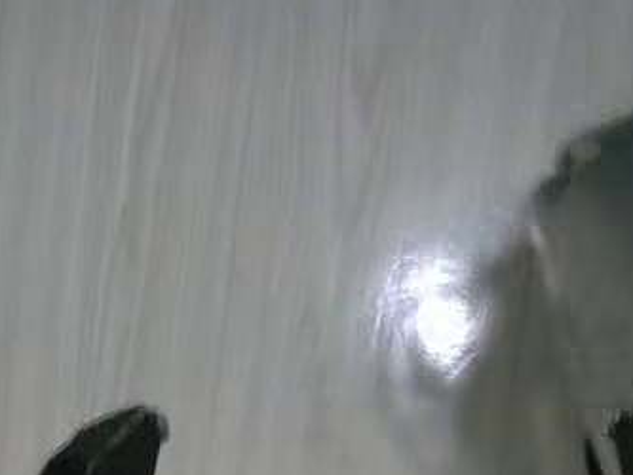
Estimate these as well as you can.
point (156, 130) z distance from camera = 18.0 inches
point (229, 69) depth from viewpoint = 17.9 inches
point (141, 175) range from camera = 17.9 inches
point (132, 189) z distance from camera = 17.9 inches
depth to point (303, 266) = 17.2 inches
